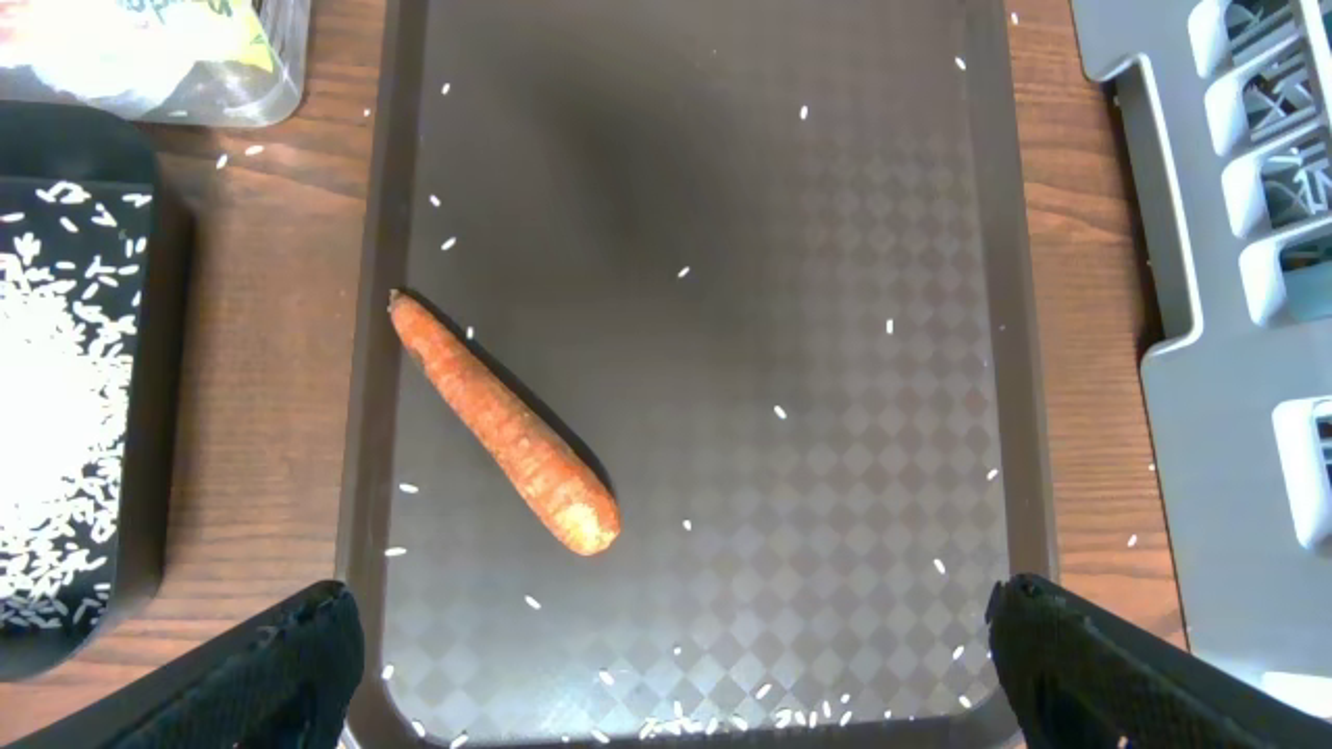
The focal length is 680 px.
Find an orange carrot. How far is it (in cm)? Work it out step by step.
Pixel: (506, 423)
Edges: (391, 295), (609, 544)
Apparent size = sqrt((609 - 391)^2 + (544 - 295)^2) = 331 px
Actual size ≈ 13.2 cm
Depth = focal length * actual size / apparent size = 680 * 13.2 / 331 = 27.1 cm
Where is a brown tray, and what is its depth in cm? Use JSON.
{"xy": [835, 313], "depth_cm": 31.5}
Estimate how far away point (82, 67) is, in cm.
23.3
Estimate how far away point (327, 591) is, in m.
0.09
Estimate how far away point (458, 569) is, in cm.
26.5
